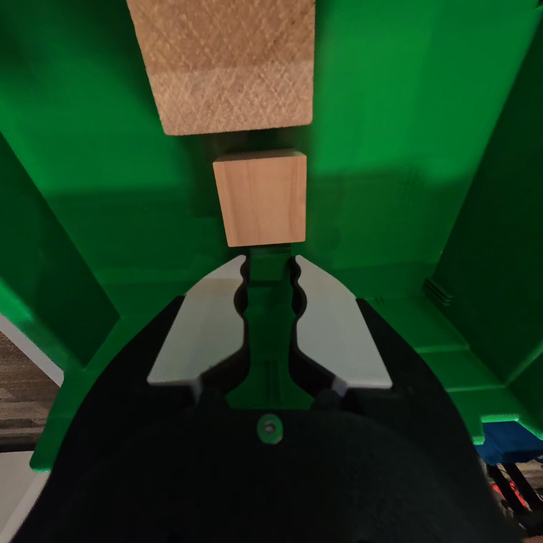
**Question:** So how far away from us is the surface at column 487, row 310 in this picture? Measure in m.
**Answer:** Depth: 0.140 metres.

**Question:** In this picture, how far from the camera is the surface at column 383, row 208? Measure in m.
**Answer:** Approximately 0.149 metres.

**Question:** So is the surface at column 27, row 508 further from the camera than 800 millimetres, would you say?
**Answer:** Yes

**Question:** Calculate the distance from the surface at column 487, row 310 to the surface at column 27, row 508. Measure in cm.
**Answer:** I get 312.4 centimetres.

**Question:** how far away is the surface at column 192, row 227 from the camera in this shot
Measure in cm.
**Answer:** About 15.2 centimetres from the camera.

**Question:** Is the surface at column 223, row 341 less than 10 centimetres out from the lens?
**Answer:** Yes

